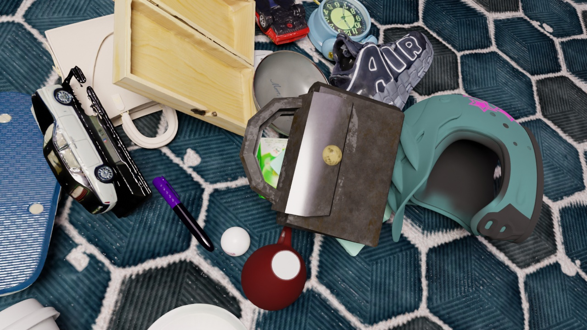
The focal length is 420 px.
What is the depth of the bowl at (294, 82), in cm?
67.9
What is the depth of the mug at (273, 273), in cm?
55.7
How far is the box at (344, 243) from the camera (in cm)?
62.8
